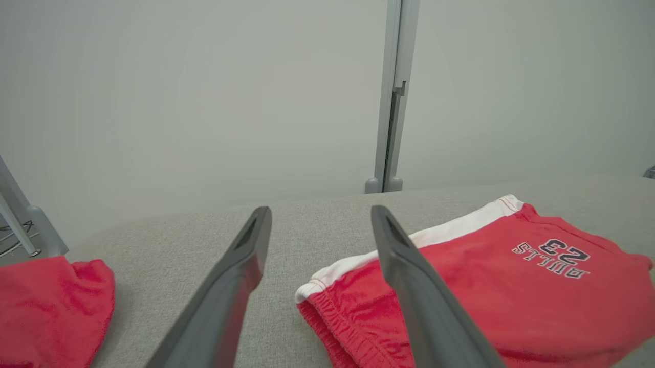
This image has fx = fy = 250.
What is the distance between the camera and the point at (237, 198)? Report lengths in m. 0.728 metres or so.
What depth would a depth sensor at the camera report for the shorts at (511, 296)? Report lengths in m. Its depth is about 0.193 metres.
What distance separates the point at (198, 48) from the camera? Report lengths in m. That's 0.536 metres.
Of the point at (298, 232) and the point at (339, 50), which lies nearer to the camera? The point at (298, 232), it seems.
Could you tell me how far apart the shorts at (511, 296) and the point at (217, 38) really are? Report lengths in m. I get 0.658 metres.
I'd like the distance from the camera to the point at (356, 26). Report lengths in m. Approximately 0.553 metres.
